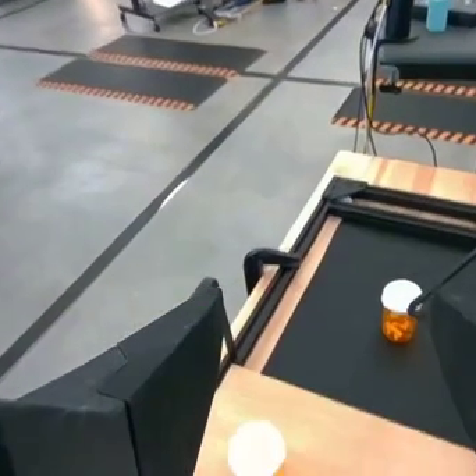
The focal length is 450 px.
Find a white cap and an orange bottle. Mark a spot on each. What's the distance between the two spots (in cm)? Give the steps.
White cap: at (255, 447), depth ~ 35.7 cm
Orange bottle: at (398, 313), depth ~ 50.5 cm
Difference in the image plane ~ 16.9 cm
Depth difference = 50.5 - 35.7 = 14.8 cm
Straight-line distance = sqrt(difference in the image plane**2 + depth difference**2) = sqrt(16.9**2 + 14.8**2) = 22.5 cm
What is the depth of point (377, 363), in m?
0.52
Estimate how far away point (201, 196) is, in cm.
215.0
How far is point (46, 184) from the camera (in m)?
2.33
